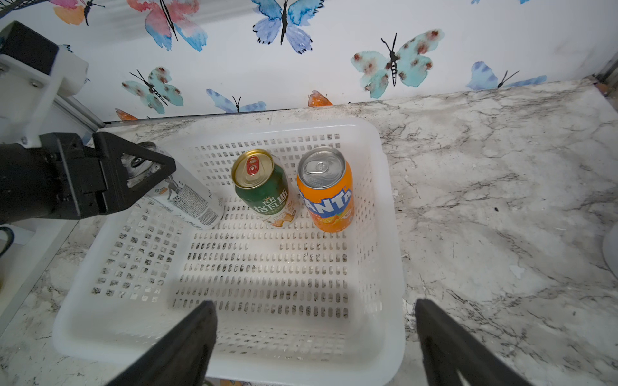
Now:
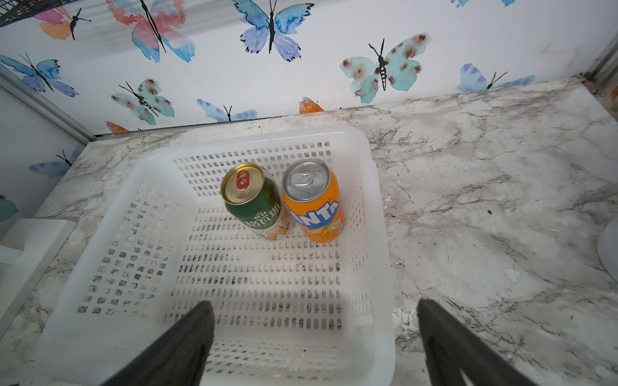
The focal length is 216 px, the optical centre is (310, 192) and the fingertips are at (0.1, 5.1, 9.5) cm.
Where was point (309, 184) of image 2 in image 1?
[324, 172]
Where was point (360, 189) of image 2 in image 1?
[370, 181]
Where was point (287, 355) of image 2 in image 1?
[295, 340]
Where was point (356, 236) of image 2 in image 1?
[364, 228]
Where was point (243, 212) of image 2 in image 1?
[252, 196]
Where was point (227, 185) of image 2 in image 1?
[237, 169]
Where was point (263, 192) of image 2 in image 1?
[272, 178]
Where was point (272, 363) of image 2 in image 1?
[282, 346]
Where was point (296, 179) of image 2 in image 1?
[312, 167]
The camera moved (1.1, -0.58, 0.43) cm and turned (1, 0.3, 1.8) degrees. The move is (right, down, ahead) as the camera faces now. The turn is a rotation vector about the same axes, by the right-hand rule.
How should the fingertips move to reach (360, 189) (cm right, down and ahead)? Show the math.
In image 1: (370, 181)
Lens distortion: small
Without the rotation = (370, 181) rotated by (-1, -0.3, -1.8) degrees = (368, 183)
Shift in x = 368 − 360 = 8 px, too small to triangulate
Depth ≈ 24.3 cm
Right of the camera = (x − centre x) × depth ÷ focal length = (360 − 310) × 24.3 ÷ 216 = 5.6 cm
Down from the camera = (y − centre y) × depth ÷ focal length = (189 − 192) × 24.3 ÷ 216 = -0.3 cm
From the fingertips = (right, down, depth) − fingertips = (5.6, -0.3, 24.3) − (0.1, 5.1, 9.5) = (5.5, -5.4, 14.8) cm
Is that point where the fingertips would close? no
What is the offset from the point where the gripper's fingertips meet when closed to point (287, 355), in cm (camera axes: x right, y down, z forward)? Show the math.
In image 1: (295, 340)
Lens distortion: small
Without the rotation = (295, 340) rotated by (-1, -0.3, -1.8) degrees = (298, 346)
Shift in x = 298 − 287 = 11 px
Pixels from centre = 298 − 310 = -12 px
Depth = (focal length × move right − pixels from centre × move ahead) ÷ shift = (216 × 1.1 − (-12) × 0.43) ÷ 11 = (237.6 − (-5.16)) ÷ 11 = 242.76 ÷ 11 = 22.1 cm
Right of the camera ≈ -2.4 cm
Down from the camera ≈ 15.6 cm
From the fingertips = (right, down, depth) − fingertips = (-2.4, 15.6, 22.1) − (0.1, 5.1, 9.5) = (-2.5, 10.5, 12.6) cm
Is that point where the fingertips would close? no
